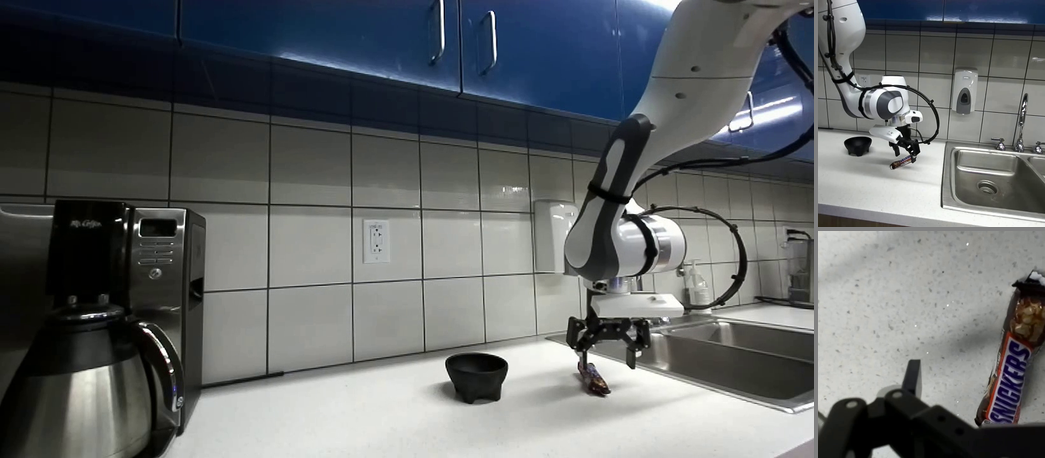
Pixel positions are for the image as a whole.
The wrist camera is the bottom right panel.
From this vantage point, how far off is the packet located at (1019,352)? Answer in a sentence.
Its depth is about 16.8 cm.
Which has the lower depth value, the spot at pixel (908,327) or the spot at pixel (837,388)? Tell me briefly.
Going with the spot at pixel (908,327).
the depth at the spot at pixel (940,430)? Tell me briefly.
Approximately 8.4 cm.
